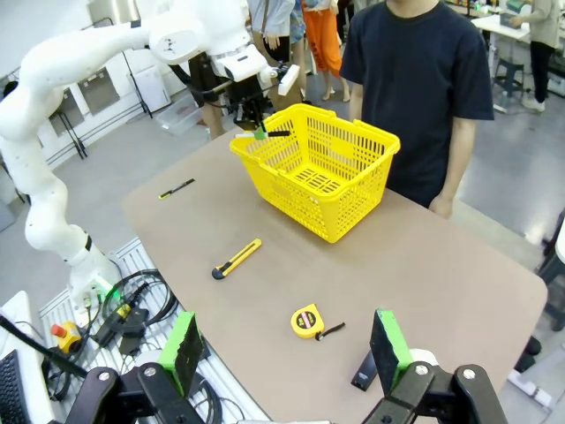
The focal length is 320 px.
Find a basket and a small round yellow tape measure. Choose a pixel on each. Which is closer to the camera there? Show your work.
Basket: pixel (324, 172), depth ≈ 91.5 cm
Small round yellow tape measure: pixel (306, 322), depth ≈ 60.0 cm
Depths: 60.0 < 91.5
Answer: small round yellow tape measure
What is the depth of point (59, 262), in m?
2.215
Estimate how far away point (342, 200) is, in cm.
63.1
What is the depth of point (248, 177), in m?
0.988
